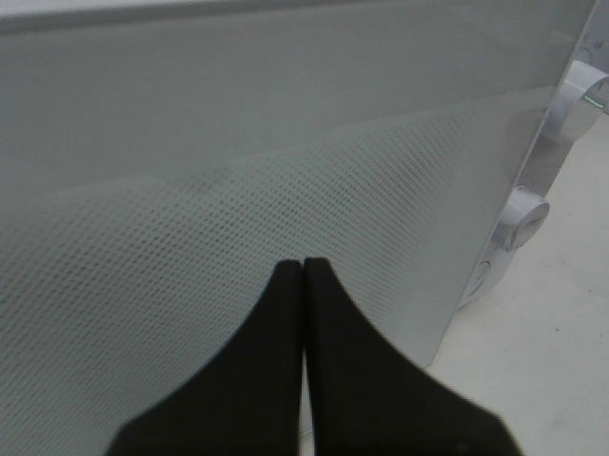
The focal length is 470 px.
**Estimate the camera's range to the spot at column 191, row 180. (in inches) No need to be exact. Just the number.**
5

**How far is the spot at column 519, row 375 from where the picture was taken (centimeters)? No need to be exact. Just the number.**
33

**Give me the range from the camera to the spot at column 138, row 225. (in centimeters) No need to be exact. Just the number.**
14

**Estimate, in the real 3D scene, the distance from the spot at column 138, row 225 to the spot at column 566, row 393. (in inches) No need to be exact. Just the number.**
13

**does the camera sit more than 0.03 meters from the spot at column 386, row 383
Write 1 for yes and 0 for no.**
1

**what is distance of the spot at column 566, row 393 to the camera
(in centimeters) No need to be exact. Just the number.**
32

